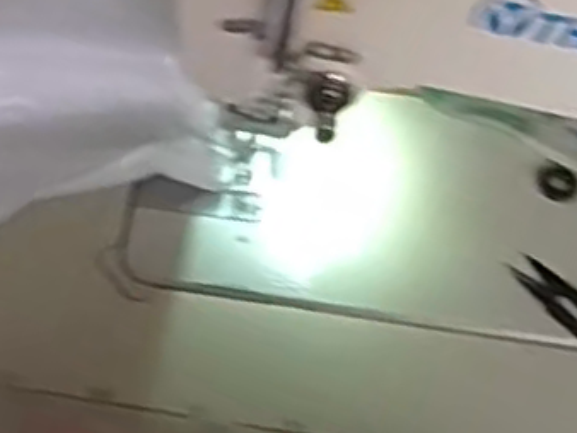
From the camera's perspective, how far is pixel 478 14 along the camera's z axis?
0.490 m

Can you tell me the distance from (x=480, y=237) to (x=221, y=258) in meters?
0.157

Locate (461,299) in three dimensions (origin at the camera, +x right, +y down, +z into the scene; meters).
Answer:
(0.097, 0.047, 0.616)

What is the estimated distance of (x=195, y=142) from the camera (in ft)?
2.004

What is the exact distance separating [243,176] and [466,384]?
7.06 inches

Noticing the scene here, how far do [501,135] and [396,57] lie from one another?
0.673 ft

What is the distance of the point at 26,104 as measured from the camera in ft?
1.999

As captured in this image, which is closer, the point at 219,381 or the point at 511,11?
the point at 511,11

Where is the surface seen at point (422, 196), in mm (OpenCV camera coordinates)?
(81, -12, 665)

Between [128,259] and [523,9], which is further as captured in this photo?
[128,259]

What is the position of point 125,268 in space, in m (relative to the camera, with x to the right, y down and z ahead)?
(-0.094, 0.030, 0.601)

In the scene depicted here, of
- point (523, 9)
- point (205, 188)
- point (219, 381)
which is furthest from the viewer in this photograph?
point (205, 188)

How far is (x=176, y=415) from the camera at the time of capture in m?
0.547

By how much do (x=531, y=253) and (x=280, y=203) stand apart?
14.9cm

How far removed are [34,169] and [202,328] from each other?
129mm

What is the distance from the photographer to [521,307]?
61.8 centimetres

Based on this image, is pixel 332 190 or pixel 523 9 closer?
pixel 523 9

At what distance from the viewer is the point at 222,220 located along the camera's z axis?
62.9cm

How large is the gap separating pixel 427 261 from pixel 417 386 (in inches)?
3.27

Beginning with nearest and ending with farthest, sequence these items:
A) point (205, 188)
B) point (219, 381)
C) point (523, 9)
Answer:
point (523, 9) → point (219, 381) → point (205, 188)

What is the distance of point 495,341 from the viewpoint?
59.9 cm

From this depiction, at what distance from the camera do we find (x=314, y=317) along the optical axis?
1.979ft

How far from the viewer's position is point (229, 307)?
0.597 m
